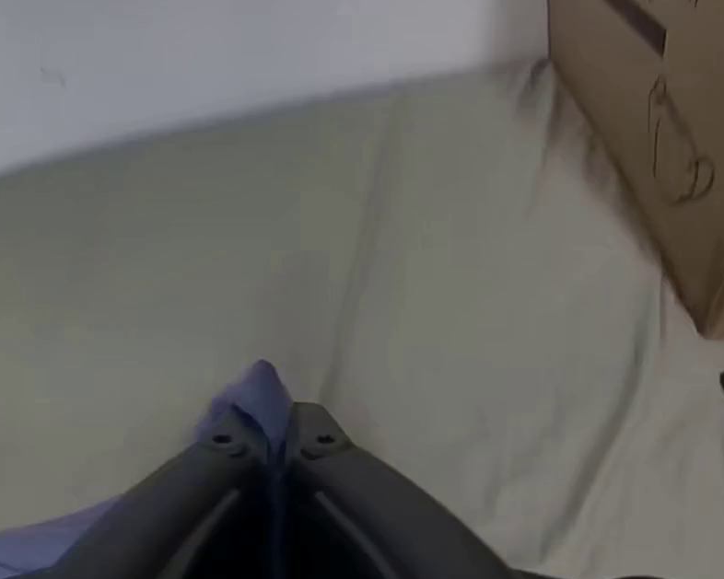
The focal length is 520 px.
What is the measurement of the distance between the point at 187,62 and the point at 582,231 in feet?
2.307

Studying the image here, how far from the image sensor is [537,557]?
1.254 feet

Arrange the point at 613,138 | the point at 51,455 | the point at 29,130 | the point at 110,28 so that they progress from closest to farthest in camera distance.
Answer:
the point at 51,455 → the point at 613,138 → the point at 110,28 → the point at 29,130

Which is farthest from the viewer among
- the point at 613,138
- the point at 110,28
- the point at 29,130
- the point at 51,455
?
the point at 29,130

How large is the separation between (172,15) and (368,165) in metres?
0.434

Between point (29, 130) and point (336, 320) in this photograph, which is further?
point (29, 130)

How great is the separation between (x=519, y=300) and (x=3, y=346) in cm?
66.6

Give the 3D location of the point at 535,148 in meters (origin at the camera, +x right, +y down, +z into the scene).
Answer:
(0.246, -0.186, 0.691)

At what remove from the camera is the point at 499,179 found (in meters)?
0.665

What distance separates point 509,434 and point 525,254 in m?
0.215

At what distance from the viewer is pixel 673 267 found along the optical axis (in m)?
0.522

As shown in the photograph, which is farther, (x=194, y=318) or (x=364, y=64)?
(x=364, y=64)

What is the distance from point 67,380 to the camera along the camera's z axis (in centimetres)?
56.5

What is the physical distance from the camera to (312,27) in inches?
31.37

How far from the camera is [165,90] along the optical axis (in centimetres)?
86.8

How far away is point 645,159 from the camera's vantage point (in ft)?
1.815

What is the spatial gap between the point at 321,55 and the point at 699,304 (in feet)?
2.269

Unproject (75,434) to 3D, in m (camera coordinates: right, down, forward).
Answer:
(-0.307, 0.175, 0.516)

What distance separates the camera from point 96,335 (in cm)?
60.7

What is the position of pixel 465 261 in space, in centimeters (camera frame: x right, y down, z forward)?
(11.7, -2.9, 58.9)

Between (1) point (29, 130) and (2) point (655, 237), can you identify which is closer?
(2) point (655, 237)

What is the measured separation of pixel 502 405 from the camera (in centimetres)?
47.4

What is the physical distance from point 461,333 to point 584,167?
305 mm
